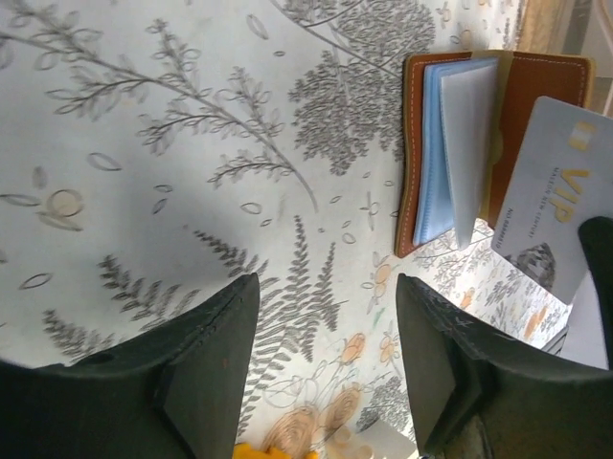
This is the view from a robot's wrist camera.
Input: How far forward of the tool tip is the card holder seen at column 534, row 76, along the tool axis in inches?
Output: Roughly 4.3 in ahead of the tips.
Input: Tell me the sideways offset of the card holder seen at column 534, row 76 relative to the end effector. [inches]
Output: Best guess: 4.0 in right.
